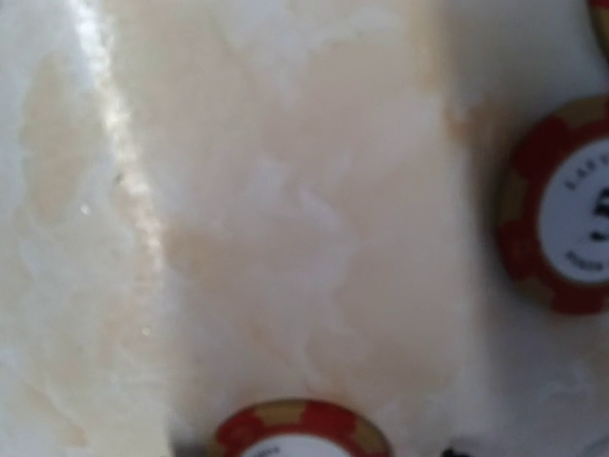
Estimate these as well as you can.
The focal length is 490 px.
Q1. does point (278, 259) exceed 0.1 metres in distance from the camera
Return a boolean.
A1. False

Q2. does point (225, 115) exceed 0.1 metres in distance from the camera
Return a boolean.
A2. False

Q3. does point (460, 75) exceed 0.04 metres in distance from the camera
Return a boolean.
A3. True

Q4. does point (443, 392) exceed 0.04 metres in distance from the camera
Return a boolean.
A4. True

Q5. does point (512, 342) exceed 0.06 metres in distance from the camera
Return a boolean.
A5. True

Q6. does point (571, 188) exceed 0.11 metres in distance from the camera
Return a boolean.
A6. False

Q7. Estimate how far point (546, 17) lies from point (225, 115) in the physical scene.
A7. 0.053 metres.

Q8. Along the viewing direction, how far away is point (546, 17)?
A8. 0.068 metres.

